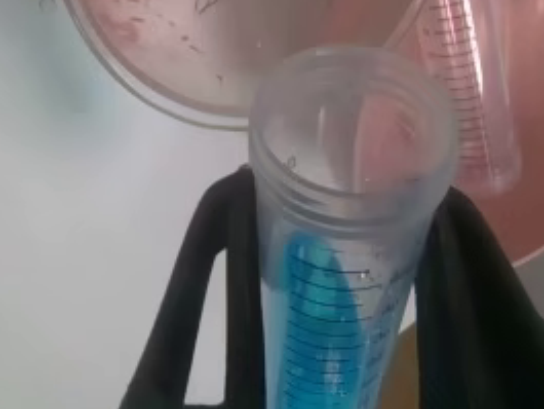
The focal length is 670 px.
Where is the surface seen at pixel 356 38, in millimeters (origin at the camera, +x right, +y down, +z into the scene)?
(26, -52, 210)

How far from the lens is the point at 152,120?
0.811ft

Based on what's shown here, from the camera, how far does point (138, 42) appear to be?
9.04 inches

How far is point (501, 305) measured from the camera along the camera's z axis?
90 millimetres

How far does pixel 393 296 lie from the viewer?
11.9cm

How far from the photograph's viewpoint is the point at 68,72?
22.4 centimetres

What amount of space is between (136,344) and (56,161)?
3.93 inches

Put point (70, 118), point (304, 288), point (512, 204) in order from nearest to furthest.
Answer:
1. point (304, 288)
2. point (70, 118)
3. point (512, 204)

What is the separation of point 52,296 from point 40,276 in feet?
0.040

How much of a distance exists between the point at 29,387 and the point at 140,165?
0.111 metres

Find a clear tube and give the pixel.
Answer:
(481, 75)

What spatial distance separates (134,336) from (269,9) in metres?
0.151

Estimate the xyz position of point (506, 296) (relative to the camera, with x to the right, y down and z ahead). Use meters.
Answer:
(0.032, 0.013, 0.091)

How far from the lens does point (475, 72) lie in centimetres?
25.4

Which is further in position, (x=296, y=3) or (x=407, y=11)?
(x=296, y=3)

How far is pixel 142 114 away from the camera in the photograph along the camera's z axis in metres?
0.244

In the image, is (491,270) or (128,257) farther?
(128,257)

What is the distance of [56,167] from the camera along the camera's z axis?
238mm
